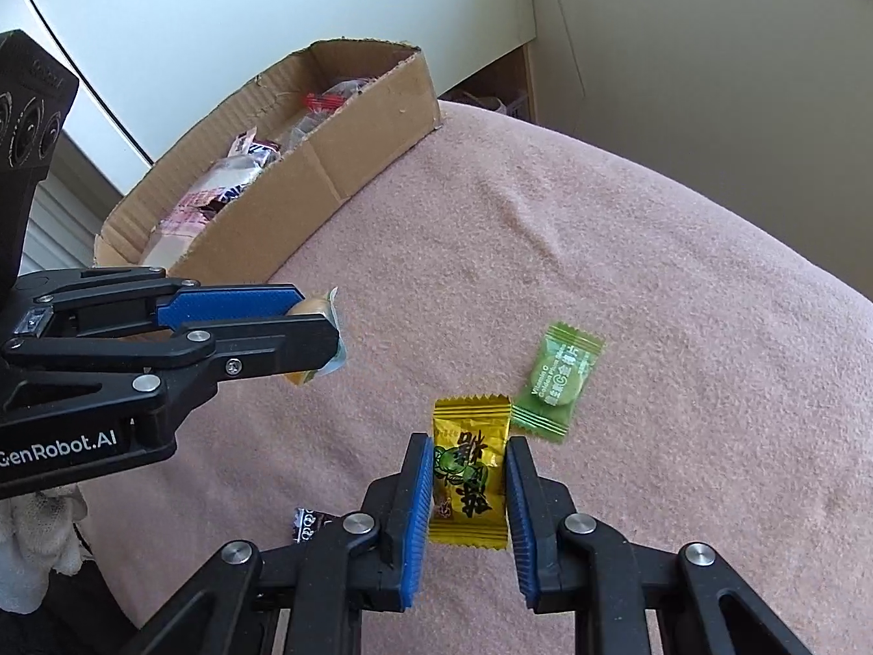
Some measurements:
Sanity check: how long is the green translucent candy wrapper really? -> 4.6 cm
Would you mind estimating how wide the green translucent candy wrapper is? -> 2.2 cm
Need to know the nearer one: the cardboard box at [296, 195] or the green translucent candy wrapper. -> the green translucent candy wrapper
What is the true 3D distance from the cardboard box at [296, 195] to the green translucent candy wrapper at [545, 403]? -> 17.2 cm
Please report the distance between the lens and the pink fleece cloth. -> 13.9 cm
